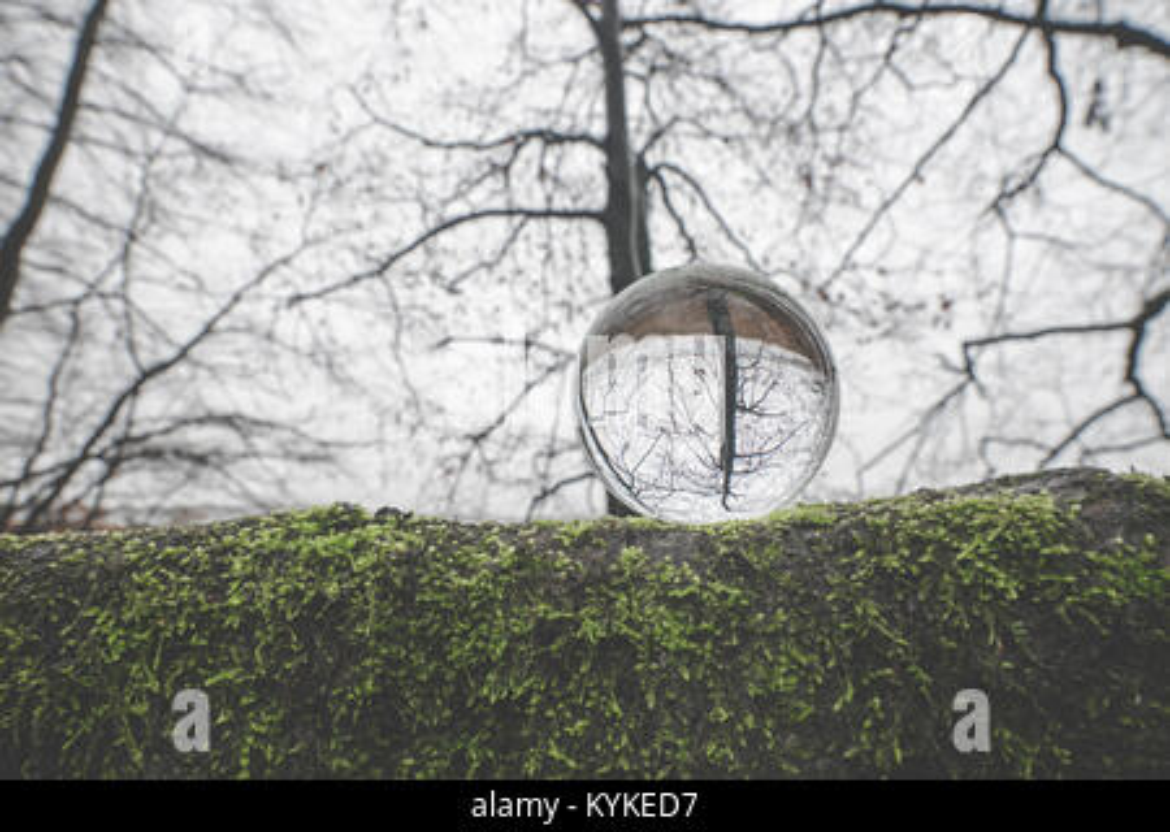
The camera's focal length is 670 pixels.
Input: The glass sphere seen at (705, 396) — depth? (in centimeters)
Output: 20.0 centimeters
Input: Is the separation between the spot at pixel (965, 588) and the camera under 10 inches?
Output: yes
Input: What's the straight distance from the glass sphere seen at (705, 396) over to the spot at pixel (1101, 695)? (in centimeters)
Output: 11.3 centimeters
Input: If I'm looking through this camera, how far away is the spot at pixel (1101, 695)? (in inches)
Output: 5.4 inches
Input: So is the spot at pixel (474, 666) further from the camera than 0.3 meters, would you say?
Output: no
